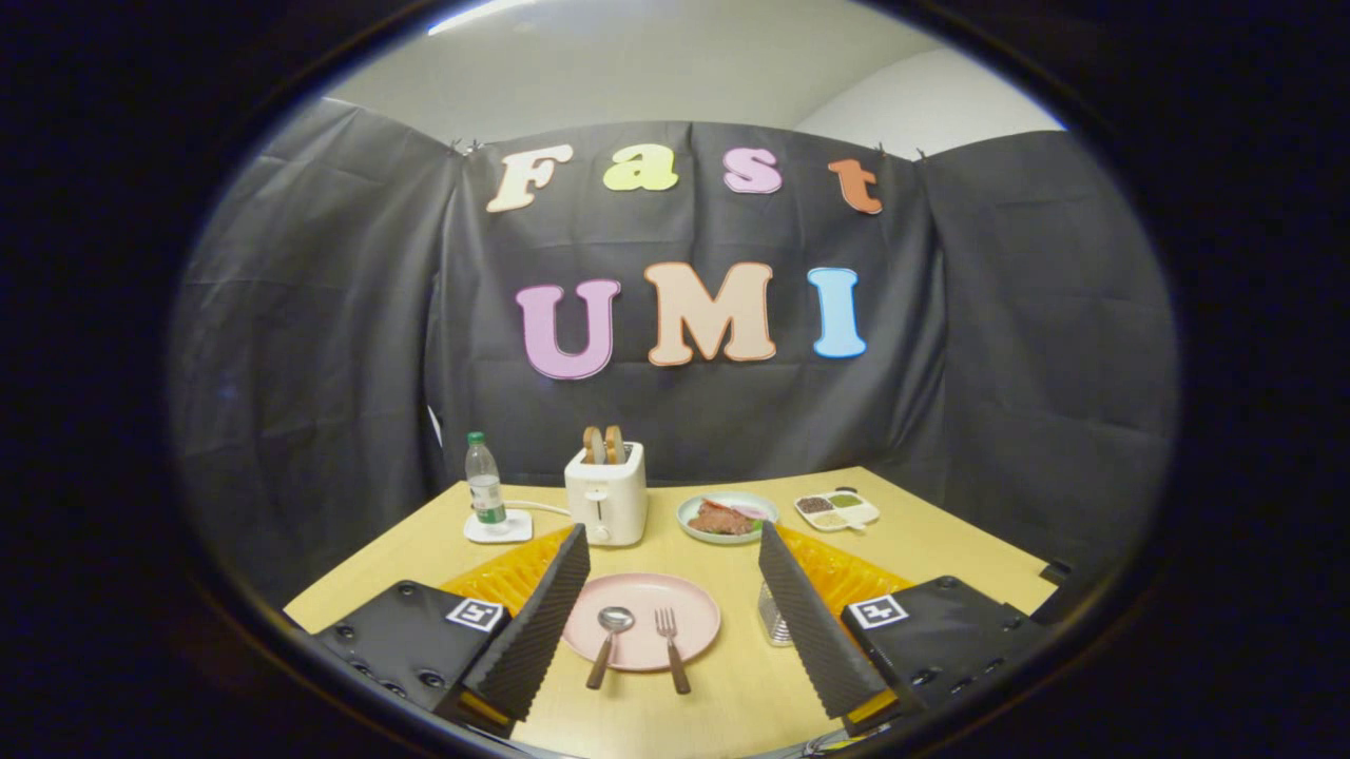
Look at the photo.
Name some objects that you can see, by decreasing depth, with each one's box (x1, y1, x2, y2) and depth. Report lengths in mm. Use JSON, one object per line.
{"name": "colorful letter", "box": [807, 268, 867, 358], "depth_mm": 937}
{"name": "colorful letter", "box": [644, 262, 776, 366], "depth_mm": 909}
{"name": "colorful letter", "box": [516, 279, 620, 380], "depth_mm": 886}
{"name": "colorful letter", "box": [828, 159, 883, 214], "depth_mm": 885}
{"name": "colorful letter", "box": [724, 148, 783, 194], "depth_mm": 875}
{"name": "colorful letter", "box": [603, 144, 678, 191], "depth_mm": 859}
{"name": "colorful letter", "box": [486, 144, 574, 213], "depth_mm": 830}
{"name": "round plate", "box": [676, 491, 779, 545], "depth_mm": 698}
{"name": "cooked steak", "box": [689, 499, 754, 536], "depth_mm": 612}
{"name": "white divided sauce dish", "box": [794, 490, 881, 531], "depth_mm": 608}
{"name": "white tray", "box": [464, 508, 533, 544], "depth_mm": 604}
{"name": "plastic bottle", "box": [465, 431, 507, 533], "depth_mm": 531}
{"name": "white toaster", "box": [564, 442, 649, 546], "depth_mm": 531}
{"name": "spoon", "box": [586, 606, 634, 689], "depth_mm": 347}
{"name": "pink plate", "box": [562, 572, 720, 672], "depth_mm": 302}

